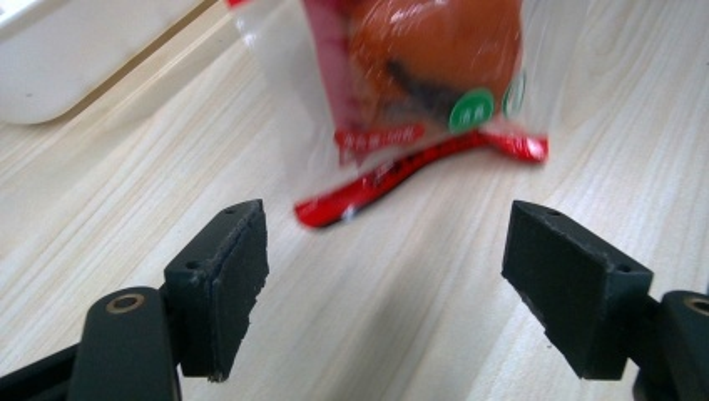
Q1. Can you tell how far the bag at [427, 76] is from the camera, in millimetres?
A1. I'd estimate 117 millimetres.

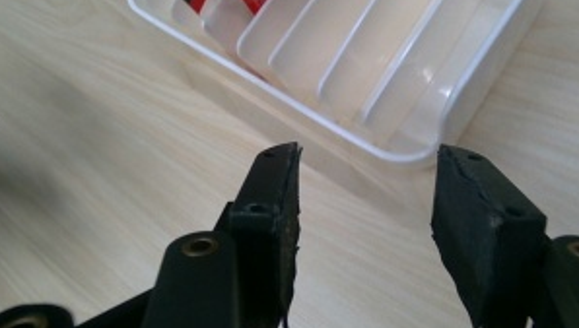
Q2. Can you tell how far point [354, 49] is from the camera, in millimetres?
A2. I'd estimate 197 millimetres.

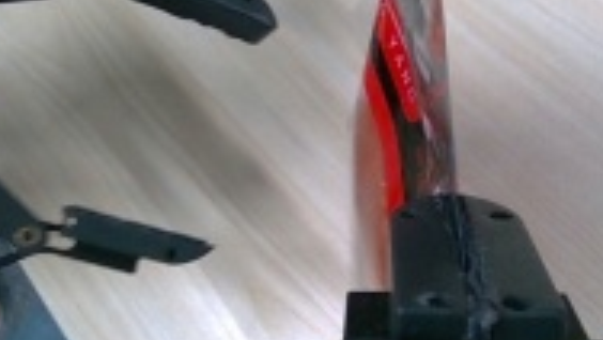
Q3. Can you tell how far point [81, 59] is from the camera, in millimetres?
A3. I'd estimate 312 millimetres.

